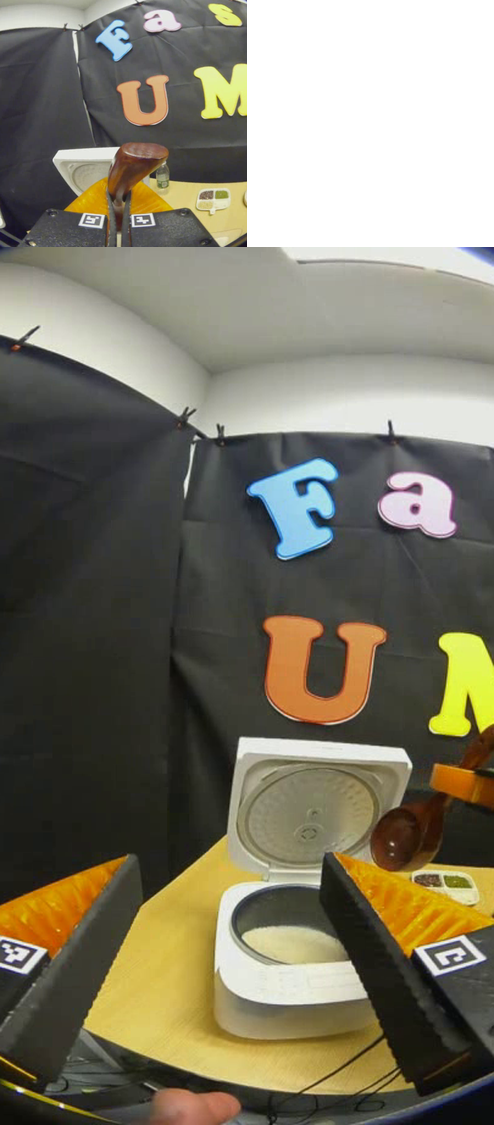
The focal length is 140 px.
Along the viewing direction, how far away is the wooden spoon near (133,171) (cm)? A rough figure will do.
approx. 8 cm

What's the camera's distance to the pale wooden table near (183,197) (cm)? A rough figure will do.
approx. 49 cm

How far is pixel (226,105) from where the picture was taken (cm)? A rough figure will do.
approx. 52 cm

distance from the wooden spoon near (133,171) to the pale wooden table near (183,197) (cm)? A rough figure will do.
approx. 61 cm

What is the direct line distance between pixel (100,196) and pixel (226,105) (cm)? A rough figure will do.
approx. 71 cm

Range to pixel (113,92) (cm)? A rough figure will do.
approx. 84 cm

